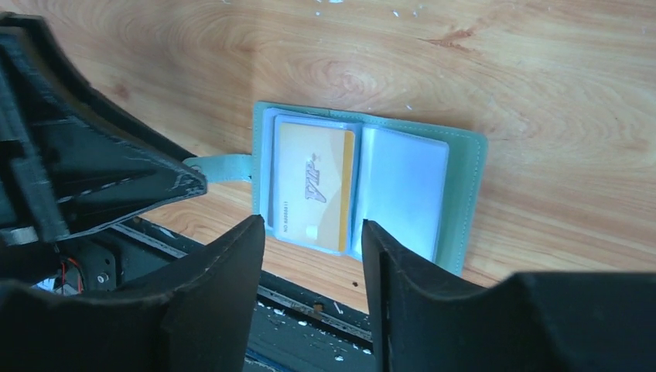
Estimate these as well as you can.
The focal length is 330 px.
So if I just push forward from here, do I pass within 0.02m of the card holder seen at (401, 135)?
No
I need to know whether the yellowish-gold credit card is less than 0.2m from the hand's fingertips.
Yes
How far forward, along the gripper's axis, is the card holder seen at (401, 135) from the tips of the jaws in meters?
0.062m
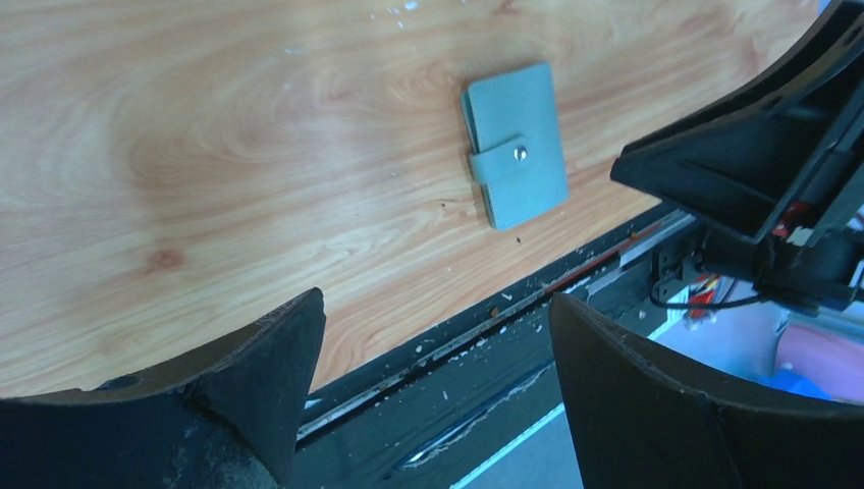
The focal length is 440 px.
So if I just push forward from here, do I pass within 0.03m of the pale teal card holder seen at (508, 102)?
No
How far forward, along the gripper's axis, is the pale teal card holder from the tips of the jaws in meters?
0.184m
